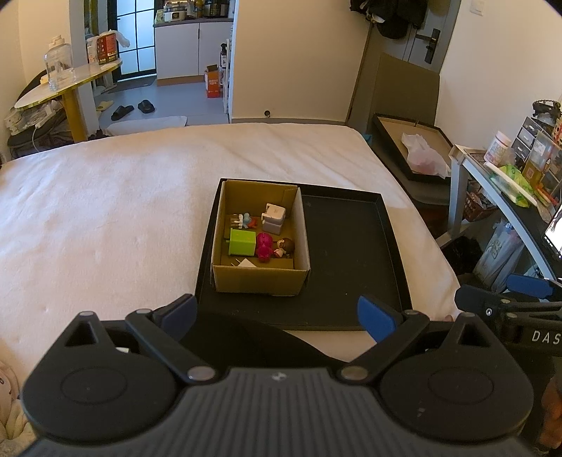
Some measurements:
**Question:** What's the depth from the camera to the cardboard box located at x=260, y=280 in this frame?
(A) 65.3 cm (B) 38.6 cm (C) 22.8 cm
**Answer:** (B)

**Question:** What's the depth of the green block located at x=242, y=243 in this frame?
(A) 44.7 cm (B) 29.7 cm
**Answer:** (A)

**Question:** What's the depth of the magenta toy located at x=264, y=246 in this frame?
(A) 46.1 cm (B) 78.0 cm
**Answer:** (A)

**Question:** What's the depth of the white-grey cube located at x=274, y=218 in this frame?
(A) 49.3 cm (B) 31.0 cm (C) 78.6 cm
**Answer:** (A)

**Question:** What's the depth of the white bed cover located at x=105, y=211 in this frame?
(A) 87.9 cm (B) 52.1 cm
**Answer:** (B)

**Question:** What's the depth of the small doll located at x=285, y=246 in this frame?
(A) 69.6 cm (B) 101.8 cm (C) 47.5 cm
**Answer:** (C)

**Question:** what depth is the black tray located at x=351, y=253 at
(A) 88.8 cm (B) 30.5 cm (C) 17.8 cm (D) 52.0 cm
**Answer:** (D)

